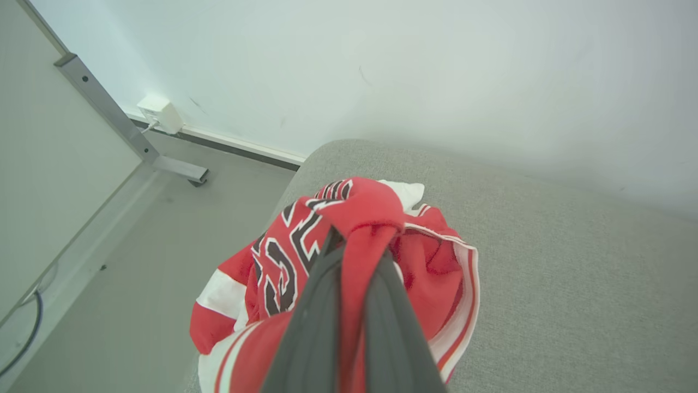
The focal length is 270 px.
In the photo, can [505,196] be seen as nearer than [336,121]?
Yes

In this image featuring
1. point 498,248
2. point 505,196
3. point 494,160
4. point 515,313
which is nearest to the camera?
point 515,313

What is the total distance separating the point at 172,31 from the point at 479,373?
71.0cm

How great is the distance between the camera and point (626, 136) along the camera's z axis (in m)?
0.41

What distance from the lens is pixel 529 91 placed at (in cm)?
40.1

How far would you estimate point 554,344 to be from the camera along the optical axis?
0.26m

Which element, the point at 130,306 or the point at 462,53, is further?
the point at 130,306

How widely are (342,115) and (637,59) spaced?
45.1 cm

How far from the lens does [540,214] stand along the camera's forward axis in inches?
14.08

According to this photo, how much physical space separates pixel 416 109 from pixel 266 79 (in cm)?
29.3

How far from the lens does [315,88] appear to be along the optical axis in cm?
49.4

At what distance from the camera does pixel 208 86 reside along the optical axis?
55.7 cm

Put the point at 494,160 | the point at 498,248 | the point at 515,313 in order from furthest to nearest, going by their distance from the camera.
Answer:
1. the point at 494,160
2. the point at 498,248
3. the point at 515,313

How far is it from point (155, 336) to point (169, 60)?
0.56 metres

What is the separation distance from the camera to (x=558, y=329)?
0.27 meters

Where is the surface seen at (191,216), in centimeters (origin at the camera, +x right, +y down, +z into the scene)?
(-39.4, 2.0, 64.7)

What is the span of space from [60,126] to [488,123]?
2.560ft

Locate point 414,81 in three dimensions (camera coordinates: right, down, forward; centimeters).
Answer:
(10.9, -21.3, 43.7)

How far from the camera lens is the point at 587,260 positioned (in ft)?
1.03

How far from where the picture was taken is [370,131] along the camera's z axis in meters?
0.54

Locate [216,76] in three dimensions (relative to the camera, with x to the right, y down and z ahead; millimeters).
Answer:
(-275, -272, 531)

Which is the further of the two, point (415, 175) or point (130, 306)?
point (130, 306)

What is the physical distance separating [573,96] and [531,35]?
0.12m
